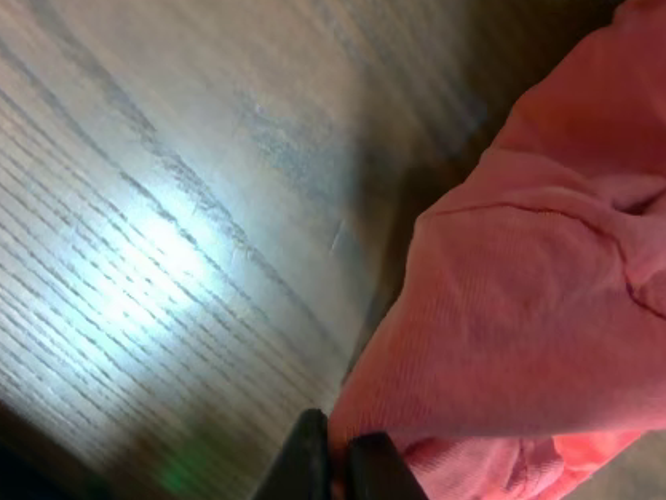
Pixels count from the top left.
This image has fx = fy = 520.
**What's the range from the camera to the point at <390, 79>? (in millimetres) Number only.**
187

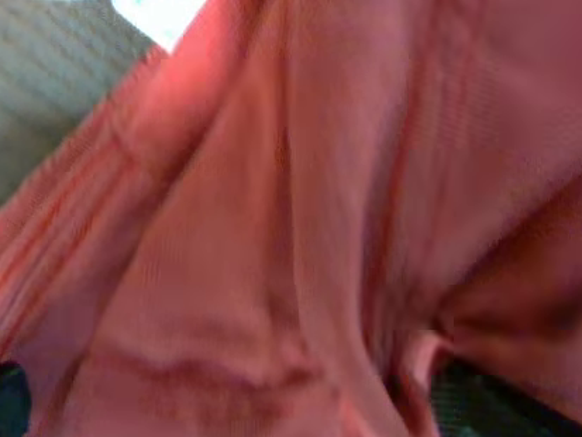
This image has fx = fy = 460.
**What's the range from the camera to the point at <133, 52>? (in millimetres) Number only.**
83

